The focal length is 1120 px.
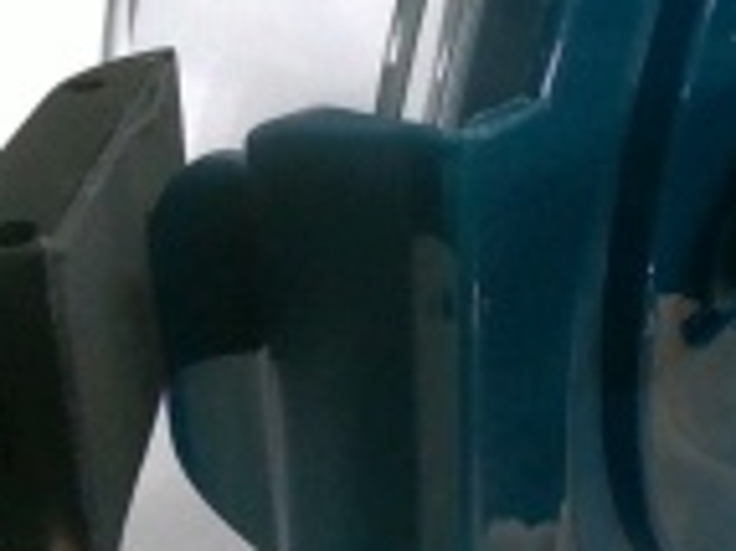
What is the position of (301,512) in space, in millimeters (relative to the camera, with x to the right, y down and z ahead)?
(-5, 19, 93)

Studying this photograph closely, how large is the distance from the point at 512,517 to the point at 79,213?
1.61 inches

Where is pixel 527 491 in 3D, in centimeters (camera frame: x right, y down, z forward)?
(1.3, 1.7, 9.1)

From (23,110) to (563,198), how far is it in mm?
196

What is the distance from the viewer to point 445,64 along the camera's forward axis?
85 mm

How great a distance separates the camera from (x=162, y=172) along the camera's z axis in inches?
3.92

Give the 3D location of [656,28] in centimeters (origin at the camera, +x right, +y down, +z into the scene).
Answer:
(2.4, -2.0, 8.9)

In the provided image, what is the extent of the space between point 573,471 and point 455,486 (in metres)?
0.017

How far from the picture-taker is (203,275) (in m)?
0.097

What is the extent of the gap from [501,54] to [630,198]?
0.058 feet

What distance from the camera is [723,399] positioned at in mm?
127

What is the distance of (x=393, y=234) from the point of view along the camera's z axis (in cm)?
7.9

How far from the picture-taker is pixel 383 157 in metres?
0.077

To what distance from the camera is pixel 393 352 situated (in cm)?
8.3

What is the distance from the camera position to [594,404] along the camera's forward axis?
0.098 m

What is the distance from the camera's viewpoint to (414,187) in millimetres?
77

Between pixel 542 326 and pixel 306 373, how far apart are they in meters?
0.019

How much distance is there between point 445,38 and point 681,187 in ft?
0.092
